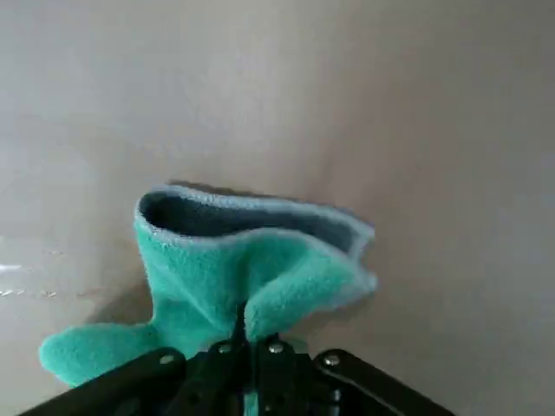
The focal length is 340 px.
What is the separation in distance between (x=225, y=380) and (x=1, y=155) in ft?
0.59

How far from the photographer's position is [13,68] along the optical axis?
15.4cm

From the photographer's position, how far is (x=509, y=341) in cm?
12.9

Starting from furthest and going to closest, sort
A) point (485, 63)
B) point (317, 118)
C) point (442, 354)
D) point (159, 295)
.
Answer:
point (159, 295)
point (442, 354)
point (317, 118)
point (485, 63)

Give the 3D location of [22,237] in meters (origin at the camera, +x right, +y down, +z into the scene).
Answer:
(-0.160, 0.016, 0.208)

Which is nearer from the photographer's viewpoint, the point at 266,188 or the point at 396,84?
the point at 396,84

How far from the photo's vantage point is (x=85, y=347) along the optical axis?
161 millimetres

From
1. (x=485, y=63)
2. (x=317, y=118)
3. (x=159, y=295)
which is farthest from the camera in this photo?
(x=159, y=295)

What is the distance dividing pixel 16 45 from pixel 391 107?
16.3 cm

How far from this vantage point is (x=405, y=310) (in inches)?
5.46

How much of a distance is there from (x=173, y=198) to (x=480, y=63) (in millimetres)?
129

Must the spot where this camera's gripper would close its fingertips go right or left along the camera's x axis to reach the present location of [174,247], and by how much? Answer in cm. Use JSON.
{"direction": "left", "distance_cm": 3.8}

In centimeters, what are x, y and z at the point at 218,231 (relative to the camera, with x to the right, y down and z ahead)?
(-2.8, 0.9, 16.0)

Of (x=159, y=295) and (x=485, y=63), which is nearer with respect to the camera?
(x=485, y=63)

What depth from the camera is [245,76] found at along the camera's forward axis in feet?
0.40

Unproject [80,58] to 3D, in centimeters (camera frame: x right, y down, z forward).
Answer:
(-8.3, -6.5, 14.0)

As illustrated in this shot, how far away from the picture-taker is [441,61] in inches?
3.90

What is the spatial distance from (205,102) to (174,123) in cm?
1.8

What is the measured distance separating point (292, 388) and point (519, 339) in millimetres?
100

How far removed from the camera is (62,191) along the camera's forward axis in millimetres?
178

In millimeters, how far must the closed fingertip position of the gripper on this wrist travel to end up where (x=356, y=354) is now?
48

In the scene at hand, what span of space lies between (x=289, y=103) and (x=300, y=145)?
0.050 feet

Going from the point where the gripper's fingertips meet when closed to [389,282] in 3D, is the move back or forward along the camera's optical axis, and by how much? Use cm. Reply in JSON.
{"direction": "back", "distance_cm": 2.0}

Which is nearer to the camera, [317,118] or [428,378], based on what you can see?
[317,118]

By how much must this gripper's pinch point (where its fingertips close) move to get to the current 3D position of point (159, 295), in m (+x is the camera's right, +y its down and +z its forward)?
(-0.051, -0.009, 0.011)

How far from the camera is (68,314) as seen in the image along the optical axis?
22.8 cm

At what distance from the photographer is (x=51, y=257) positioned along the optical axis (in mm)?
206
